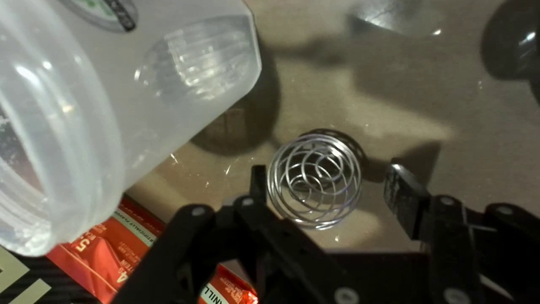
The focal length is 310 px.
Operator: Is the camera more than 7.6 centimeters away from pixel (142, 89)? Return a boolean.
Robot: True
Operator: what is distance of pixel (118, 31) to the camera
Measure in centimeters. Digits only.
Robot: 9.2
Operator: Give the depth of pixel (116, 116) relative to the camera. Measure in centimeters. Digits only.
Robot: 8.8
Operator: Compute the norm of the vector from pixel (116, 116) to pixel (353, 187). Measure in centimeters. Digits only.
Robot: 14.9
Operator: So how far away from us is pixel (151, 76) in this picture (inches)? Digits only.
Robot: 4.0
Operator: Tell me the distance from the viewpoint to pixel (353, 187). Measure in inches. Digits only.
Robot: 7.8
